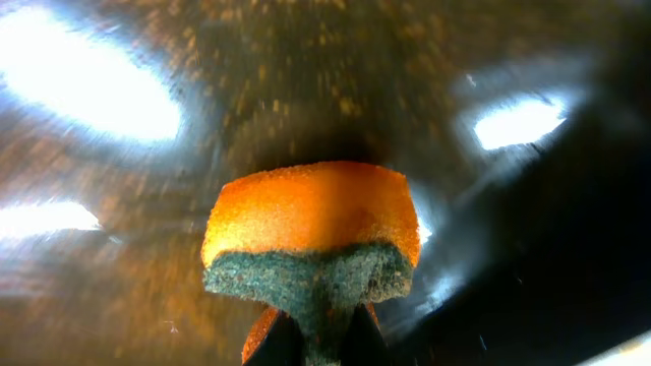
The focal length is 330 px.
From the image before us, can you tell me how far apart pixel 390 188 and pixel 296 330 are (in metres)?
0.038

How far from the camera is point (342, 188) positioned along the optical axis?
7.4 cm

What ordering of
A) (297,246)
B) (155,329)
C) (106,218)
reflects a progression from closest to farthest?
(297,246), (106,218), (155,329)

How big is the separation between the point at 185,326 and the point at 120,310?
2.5 cm

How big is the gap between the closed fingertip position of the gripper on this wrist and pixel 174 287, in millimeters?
59

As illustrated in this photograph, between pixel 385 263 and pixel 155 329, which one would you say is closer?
pixel 385 263

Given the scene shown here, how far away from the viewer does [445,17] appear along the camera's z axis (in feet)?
0.227

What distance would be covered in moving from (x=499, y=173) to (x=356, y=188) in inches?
1.90

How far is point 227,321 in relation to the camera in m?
0.134

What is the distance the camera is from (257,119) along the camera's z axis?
81 millimetres

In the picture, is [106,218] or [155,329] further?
[155,329]

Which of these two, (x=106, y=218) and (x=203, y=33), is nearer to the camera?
(x=203, y=33)

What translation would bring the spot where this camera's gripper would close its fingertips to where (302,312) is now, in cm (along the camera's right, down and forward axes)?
(-0.4, -0.6, -2.4)

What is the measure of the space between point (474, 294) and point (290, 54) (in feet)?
0.354

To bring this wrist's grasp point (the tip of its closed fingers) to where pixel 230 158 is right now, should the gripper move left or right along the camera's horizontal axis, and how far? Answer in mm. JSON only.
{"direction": "left", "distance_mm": 24}

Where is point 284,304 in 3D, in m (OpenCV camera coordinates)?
(-0.009, 0.026, 0.070)

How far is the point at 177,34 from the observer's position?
69 mm

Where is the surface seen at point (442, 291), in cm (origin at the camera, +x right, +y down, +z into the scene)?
(4.5, 4.1, 12.5)

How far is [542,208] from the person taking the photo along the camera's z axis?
104 mm

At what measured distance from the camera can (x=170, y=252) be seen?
10.9 cm

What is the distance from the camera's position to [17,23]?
66mm

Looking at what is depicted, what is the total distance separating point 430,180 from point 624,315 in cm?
6.1

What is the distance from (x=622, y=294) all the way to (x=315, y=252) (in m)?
0.086

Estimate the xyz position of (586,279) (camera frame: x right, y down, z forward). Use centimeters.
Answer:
(7.7, 2.8, 9.6)

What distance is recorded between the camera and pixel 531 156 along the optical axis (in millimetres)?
92

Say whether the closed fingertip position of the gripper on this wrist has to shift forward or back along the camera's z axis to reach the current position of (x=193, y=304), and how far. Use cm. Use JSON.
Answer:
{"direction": "forward", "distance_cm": 3.1}

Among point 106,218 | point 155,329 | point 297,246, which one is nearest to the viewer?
point 297,246
